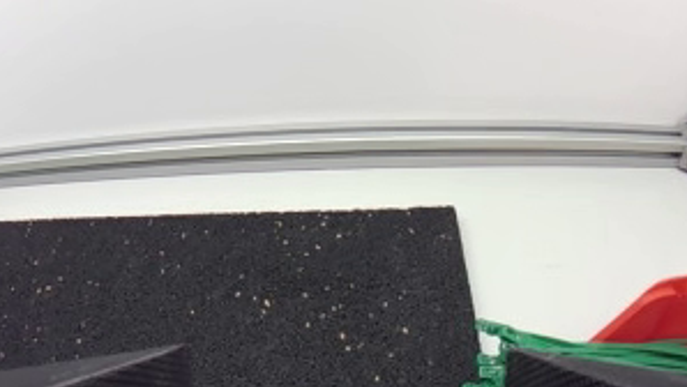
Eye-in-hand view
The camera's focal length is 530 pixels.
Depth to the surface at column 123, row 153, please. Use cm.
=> Around 57.9 cm.
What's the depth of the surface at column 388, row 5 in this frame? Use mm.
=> Somewhere near 511 mm.
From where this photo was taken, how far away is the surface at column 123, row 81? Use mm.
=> The camera is 567 mm from the surface at column 123, row 81.
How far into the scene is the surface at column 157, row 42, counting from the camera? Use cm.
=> 53.5 cm, roughly.
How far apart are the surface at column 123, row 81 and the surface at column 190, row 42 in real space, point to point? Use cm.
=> approx 10.1 cm
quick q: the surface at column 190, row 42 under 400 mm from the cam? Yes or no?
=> No.
